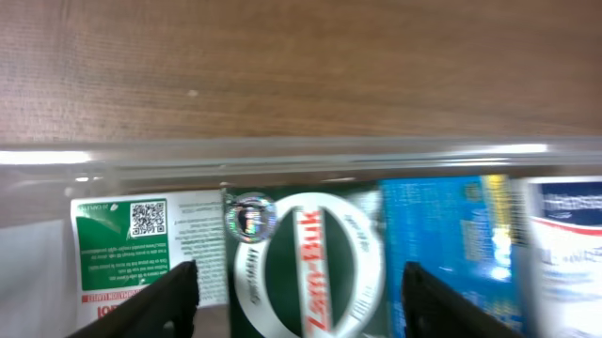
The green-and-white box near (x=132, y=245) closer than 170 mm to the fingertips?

Yes

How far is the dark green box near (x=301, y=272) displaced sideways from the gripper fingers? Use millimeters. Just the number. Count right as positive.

1

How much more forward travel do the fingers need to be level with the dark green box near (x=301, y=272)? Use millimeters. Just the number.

13

